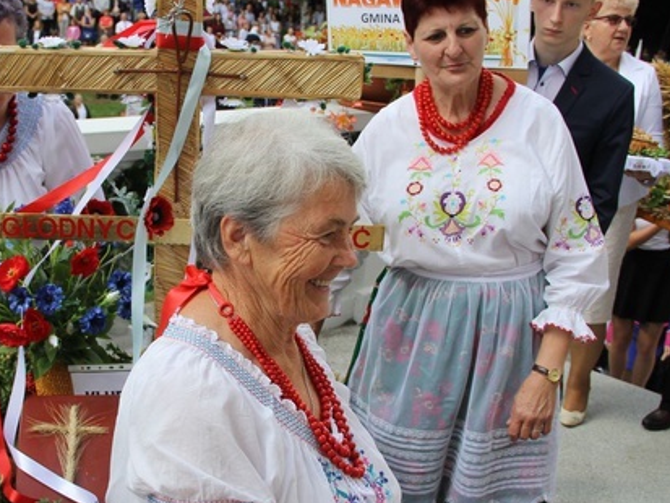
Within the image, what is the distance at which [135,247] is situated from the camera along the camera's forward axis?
249 cm

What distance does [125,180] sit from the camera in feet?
14.6

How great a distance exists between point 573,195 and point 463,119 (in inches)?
14.0

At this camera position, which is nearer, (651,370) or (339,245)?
(339,245)

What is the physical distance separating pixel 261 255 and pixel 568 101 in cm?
206

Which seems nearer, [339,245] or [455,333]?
[339,245]

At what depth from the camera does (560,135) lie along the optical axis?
9.08ft

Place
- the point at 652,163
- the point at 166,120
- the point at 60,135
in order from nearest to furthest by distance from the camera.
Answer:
the point at 166,120 → the point at 60,135 → the point at 652,163

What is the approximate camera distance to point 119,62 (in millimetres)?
2447

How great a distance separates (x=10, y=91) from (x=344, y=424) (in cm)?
120

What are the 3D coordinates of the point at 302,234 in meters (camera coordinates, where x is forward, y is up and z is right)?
(1.67, 0.03, -0.05)

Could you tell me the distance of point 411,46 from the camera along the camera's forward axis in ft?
9.32

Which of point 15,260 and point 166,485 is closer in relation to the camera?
point 166,485

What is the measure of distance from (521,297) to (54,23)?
852 inches

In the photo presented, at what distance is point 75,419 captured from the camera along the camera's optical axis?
267cm

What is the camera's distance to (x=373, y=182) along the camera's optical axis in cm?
284

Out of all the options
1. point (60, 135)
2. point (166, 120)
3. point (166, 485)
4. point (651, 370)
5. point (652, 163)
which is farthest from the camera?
point (651, 370)

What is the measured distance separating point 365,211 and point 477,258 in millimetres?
334

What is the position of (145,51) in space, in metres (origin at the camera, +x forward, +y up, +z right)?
(2.46, 0.49, -0.46)

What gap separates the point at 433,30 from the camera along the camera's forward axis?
271 centimetres

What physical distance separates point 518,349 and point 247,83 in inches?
41.3

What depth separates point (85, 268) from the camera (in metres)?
2.91

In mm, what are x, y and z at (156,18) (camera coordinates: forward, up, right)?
(2480, 573, -439)
